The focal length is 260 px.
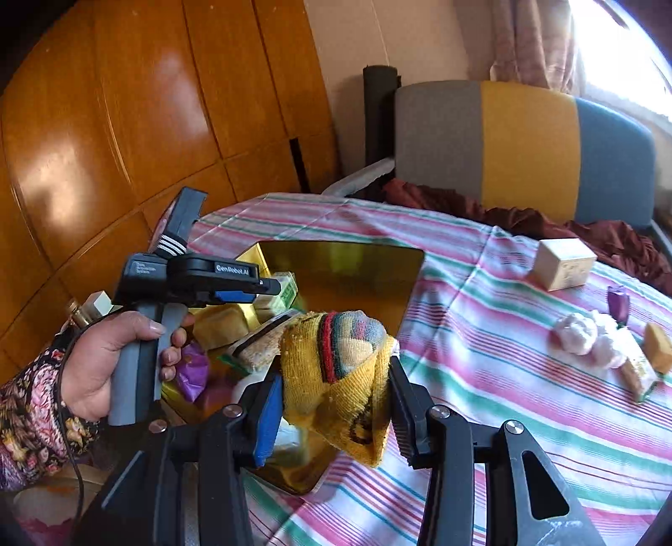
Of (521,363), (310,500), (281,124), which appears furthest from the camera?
(281,124)

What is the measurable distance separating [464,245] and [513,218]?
0.152m

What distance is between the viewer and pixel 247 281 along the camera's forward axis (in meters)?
0.215

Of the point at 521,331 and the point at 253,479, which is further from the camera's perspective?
the point at 521,331

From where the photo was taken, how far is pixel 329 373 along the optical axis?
9.6 centimetres

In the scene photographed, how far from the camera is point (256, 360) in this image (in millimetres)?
229

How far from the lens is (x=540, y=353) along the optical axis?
0.198 metres

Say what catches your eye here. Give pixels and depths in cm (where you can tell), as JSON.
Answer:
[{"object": "purple wrapper", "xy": [193, 370], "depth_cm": 22.9}, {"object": "rolled yellow striped sock", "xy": [340, 370], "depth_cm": 9.6}, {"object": "cream box", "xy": [563, 265]}, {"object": "chair", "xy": [525, 143], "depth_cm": 58.6}, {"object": "sponge block", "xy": [657, 347]}]

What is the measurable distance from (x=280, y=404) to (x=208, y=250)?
0.571 m

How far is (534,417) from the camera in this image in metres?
0.153

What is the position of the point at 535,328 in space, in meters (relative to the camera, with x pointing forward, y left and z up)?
(0.223, -0.225, -0.038)

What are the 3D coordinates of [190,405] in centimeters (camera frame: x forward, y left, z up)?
(23.4, 15.9, -12.3)

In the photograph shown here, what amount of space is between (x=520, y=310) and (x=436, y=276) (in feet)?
0.386

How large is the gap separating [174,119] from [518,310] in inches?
43.37

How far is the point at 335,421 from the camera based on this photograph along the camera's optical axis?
93 millimetres

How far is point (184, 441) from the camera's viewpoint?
0.202ft

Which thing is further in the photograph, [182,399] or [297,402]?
[182,399]

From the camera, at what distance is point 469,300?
27.6 cm
